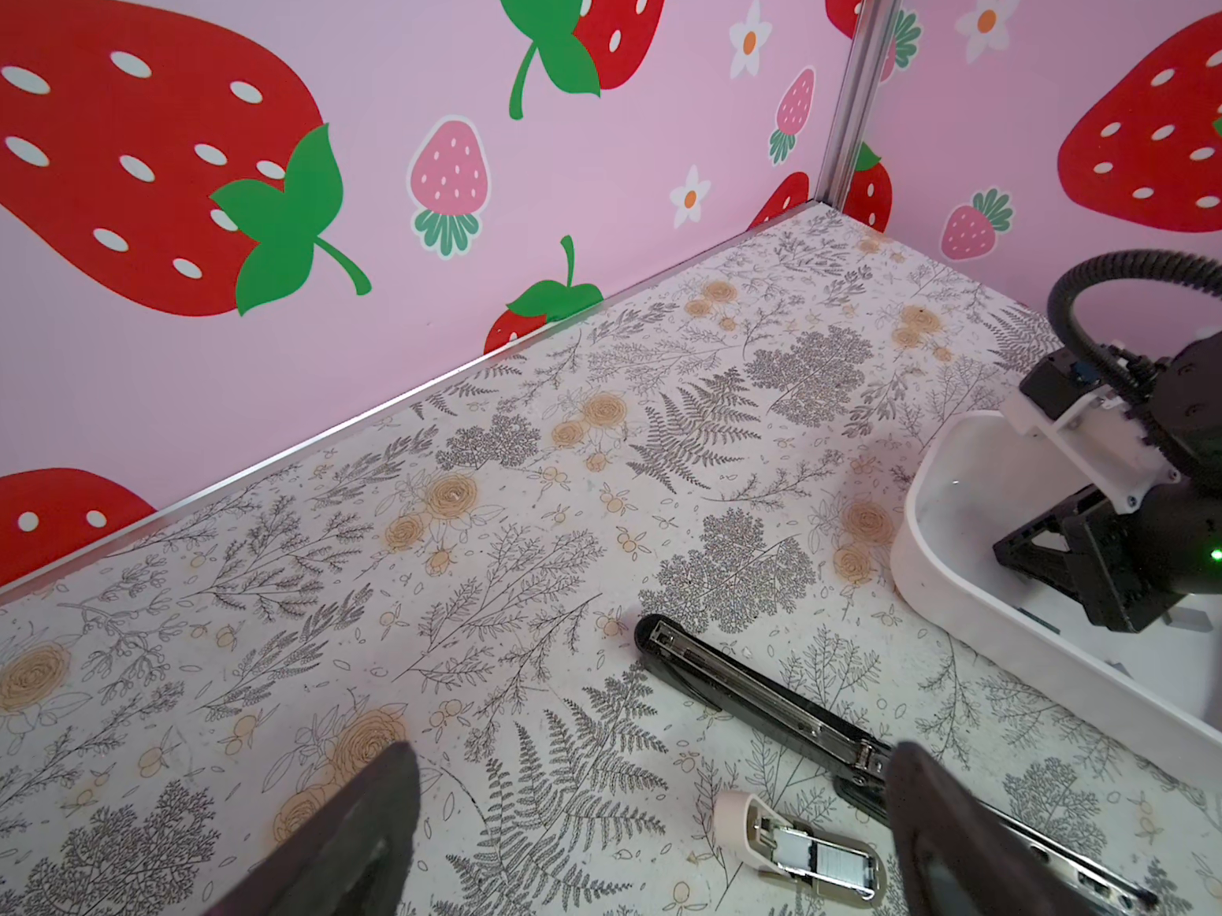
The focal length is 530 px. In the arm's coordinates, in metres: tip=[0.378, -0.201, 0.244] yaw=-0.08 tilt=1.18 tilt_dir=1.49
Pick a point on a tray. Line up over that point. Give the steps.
Tray: pixel (987, 625)
Where the gripper would land: (656, 895)
Offset right in the picture ≈ 0.202 m
Offset up in the picture ≈ 0.116 m
Picture right, in the arm's axes = (cos(yaw), sin(yaw)) = (cos(-0.08), sin(-0.08)) = (0.997, -0.080)
Picture up, in the arm's axes = (-sin(yaw), cos(yaw)) = (0.080, 0.997)
Move = offset right × picture right + offset up × picture up = 0.202 × (0.997, -0.080) + 0.116 × (0.080, 0.997) = (0.211, 0.099) m
Target = tip + move = (0.378, -0.201) + (0.211, 0.099) = (0.589, -0.102) m
Length of the move = √(0.211² + 0.099²) = 0.233 m
Lined up before the move (within 0.02 m)? 0.233 ≥ 0.02, so no
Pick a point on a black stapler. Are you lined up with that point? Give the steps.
Black stapler: pixel (782, 716)
Where the gripper would land: (656, 895)
Offset right in the picture ≈ 0.073 m
Offset up in the picture ≈ 0.073 m
Picture right, in the arm's axes = (cos(yaw), sin(yaw)) = (cos(-0.08), sin(-0.08)) = (0.997, -0.080)
Picture up, in the arm's axes = (-sin(yaw), cos(yaw)) = (0.080, 0.997)
Move = offset right × picture right + offset up × picture up = 0.073 × (0.997, -0.080) + 0.073 × (0.080, 0.997) = (0.079, 0.067) m
Target = tip + move = (0.378, -0.201) + (0.079, 0.067) = (0.457, -0.134) m
Length of the move = √(0.079² + 0.067²) = 0.104 m
Lined up (within 0.02 m)? 0.104 ≥ 0.02, so no
